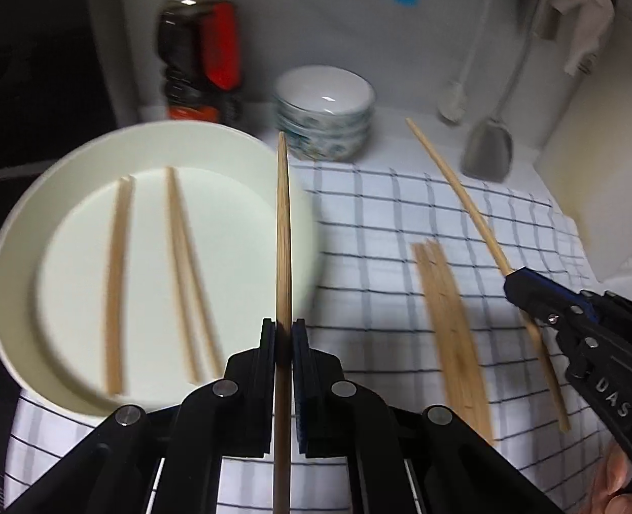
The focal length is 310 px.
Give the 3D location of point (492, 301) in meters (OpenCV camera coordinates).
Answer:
(0.199, 0.050, 0.309)

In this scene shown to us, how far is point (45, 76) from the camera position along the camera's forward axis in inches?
8.89

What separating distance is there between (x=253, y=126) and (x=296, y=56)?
0.121m

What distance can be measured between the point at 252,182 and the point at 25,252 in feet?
0.818

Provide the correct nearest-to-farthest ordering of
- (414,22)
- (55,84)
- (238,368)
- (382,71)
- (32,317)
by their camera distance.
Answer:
(238,368)
(32,317)
(55,84)
(414,22)
(382,71)

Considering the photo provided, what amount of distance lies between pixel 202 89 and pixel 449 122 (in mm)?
375

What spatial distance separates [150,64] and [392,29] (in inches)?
13.15

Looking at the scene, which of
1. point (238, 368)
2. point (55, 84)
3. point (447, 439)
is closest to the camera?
point (447, 439)

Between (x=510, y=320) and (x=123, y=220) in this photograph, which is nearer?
(x=123, y=220)

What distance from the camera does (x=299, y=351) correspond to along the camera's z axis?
0.326ft

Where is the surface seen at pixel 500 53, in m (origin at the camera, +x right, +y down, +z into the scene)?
(0.284, -0.294, 0.329)

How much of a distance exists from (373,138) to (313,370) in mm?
424

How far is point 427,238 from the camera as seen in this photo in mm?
342

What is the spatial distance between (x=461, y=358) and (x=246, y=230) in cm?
23.8

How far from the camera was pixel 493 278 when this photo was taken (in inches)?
12.85

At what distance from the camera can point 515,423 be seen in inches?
9.15

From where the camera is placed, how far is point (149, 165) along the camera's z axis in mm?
304

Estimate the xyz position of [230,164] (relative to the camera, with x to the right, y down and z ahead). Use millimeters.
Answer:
(-88, -97, 306)

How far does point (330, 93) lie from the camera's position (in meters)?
0.352

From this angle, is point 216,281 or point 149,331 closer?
point 149,331

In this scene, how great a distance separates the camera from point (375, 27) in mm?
322

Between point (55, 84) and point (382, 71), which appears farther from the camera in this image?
point (382, 71)

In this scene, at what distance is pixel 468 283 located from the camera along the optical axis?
0.318m
